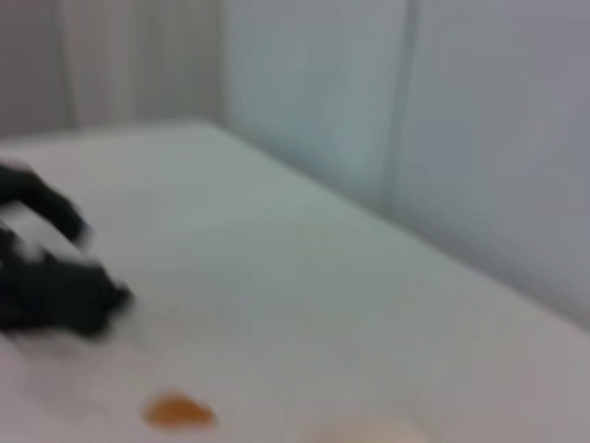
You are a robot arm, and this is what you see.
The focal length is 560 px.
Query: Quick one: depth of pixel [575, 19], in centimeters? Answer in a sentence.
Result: Pixel [575, 19] lies at roughly 47 centimeters from the camera.
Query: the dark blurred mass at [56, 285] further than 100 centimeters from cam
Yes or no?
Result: No
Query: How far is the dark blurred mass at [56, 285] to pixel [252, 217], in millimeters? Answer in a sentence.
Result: A string stretched from the dark blurred mass at [56, 285] to pixel [252, 217] would measure 254 millimeters.
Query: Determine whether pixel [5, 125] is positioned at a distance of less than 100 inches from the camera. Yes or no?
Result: Yes
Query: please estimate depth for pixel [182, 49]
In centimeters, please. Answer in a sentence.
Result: Seen from the camera, pixel [182, 49] lies at a depth of 114 centimeters.
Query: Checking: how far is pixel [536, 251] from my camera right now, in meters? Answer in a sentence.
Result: Looking through the camera, pixel [536, 251] is about 0.55 meters away.
